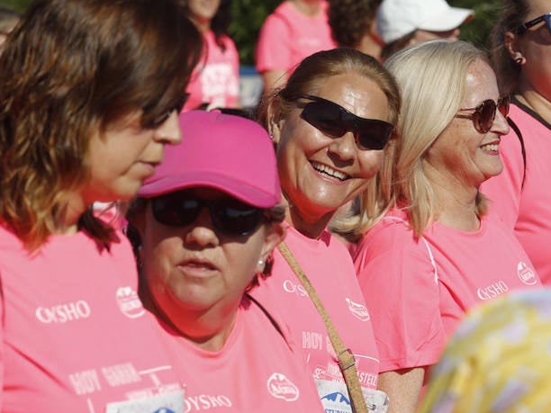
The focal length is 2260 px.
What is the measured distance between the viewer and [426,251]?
6877 mm

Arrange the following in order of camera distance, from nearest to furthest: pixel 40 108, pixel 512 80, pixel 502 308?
1. pixel 502 308
2. pixel 40 108
3. pixel 512 80

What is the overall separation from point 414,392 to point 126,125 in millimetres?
2286

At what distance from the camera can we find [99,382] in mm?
4468

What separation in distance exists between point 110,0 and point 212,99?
12.2 metres

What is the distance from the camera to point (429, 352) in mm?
6572

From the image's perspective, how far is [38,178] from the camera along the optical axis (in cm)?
452

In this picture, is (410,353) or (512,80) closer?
(410,353)

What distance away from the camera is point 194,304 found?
5.00 metres

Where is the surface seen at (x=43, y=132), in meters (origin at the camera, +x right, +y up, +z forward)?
(-0.46, 0.15, 4.49)

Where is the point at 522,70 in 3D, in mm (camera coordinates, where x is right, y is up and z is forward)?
(950, 523, 8657)

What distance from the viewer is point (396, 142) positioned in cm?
717

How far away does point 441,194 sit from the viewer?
287 inches

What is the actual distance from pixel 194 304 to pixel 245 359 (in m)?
0.36

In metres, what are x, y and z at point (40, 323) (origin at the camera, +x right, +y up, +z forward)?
(-0.46, -0.23, 4.44)

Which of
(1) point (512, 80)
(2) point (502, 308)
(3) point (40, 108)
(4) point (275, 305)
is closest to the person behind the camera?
(2) point (502, 308)

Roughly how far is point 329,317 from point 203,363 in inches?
42.6

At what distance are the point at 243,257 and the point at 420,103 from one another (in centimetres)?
226

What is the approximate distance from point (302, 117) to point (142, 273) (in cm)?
171

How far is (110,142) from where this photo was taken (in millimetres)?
4584

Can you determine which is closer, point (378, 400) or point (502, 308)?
point (502, 308)

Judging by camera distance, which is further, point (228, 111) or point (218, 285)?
point (228, 111)

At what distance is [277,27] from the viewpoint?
17.1m
